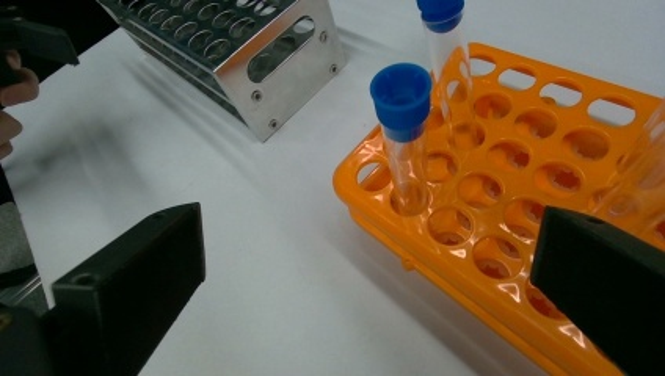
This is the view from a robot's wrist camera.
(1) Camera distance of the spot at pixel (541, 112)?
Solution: 16.5 cm
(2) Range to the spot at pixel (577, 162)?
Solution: 14.7 cm
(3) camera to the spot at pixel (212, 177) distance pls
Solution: 27.1 cm
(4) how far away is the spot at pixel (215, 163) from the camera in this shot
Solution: 27.8 cm
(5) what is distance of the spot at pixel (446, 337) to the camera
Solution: 17.0 cm
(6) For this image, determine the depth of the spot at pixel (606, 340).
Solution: 7.0 cm
